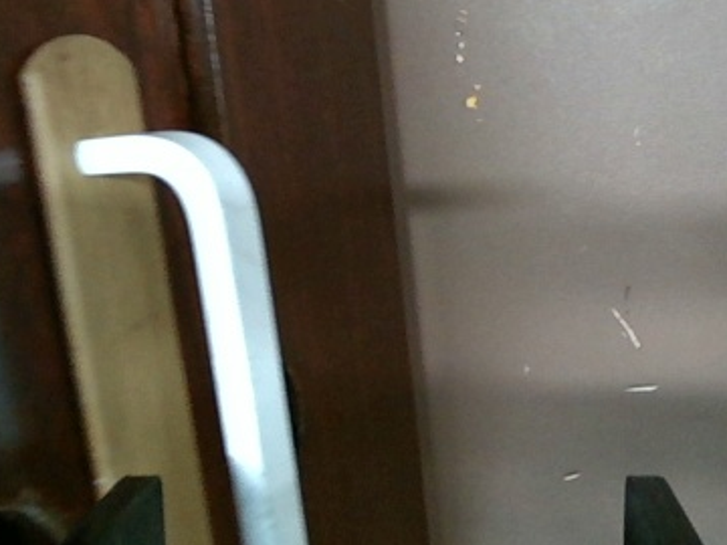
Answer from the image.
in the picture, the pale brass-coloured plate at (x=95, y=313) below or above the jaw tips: Above.
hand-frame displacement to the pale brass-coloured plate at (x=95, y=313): Left 5.9 cm, up 4.0 cm, back 0.5 cm.
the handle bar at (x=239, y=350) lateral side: Left.
